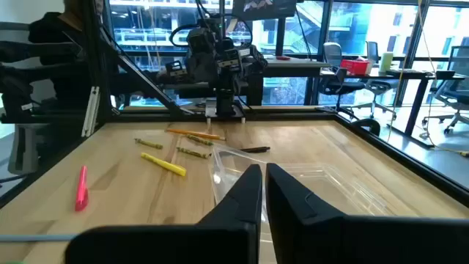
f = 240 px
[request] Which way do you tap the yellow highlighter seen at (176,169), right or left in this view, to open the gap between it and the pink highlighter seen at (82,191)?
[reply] right
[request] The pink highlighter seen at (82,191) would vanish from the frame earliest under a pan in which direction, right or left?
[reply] right
